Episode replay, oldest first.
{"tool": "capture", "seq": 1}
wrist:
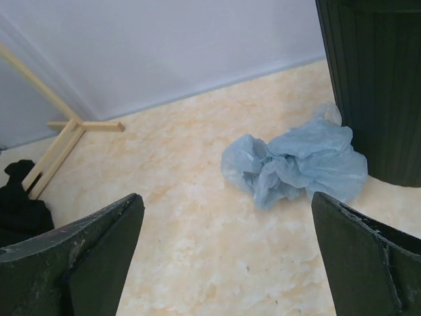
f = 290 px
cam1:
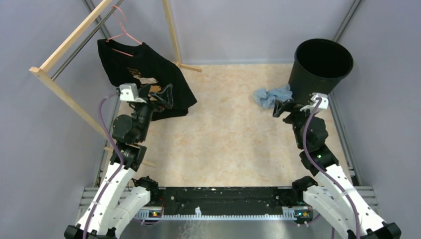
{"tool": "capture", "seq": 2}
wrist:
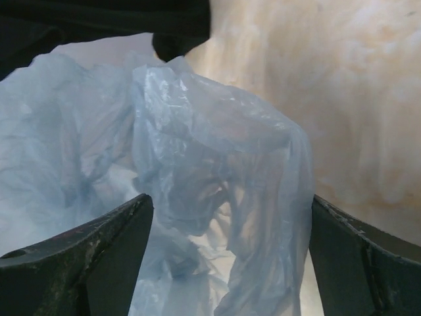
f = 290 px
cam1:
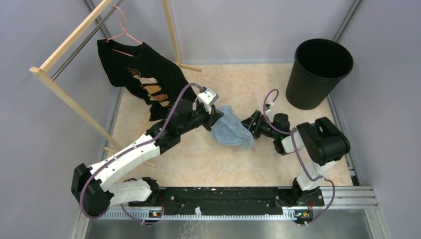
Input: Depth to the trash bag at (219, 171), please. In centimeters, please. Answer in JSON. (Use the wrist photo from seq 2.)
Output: {"value_cm": 15.2}
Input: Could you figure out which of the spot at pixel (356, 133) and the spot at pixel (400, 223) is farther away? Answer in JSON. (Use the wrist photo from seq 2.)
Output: {"value": "spot at pixel (356, 133)"}
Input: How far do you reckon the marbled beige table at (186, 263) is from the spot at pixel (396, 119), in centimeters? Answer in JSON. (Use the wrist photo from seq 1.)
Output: {"value_cm": 33.0}
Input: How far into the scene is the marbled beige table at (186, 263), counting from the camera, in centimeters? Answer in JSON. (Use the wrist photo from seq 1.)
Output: {"value_cm": 41.9}
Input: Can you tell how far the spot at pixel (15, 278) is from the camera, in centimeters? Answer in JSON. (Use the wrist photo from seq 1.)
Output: {"value_cm": 6.6}
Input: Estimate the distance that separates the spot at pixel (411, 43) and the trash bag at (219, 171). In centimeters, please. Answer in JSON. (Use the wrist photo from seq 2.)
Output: {"value_cm": 10.6}
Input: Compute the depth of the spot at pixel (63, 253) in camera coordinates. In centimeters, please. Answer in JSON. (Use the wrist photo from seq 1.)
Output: {"value_cm": 8.3}
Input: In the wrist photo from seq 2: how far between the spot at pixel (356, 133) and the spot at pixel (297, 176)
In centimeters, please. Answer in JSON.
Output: {"value_cm": 4.1}
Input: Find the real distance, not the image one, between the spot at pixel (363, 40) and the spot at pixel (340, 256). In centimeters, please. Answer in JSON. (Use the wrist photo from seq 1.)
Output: {"value_cm": 19.5}
